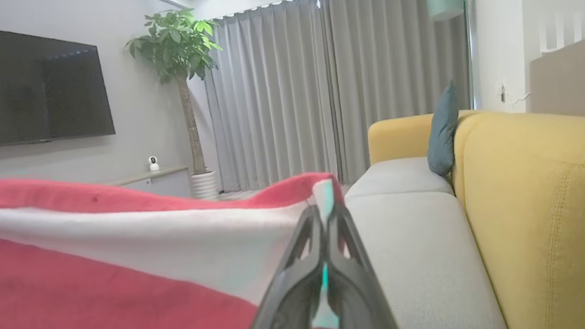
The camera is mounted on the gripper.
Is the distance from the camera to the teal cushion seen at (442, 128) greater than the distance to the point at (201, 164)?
nope
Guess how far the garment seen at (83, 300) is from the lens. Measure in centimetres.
about 15.4 cm
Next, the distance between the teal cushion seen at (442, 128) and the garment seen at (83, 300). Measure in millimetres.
about 1841 mm
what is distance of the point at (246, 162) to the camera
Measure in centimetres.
about 441.4 cm
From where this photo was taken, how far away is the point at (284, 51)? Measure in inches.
about 158.6 in
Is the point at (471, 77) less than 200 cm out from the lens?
nope
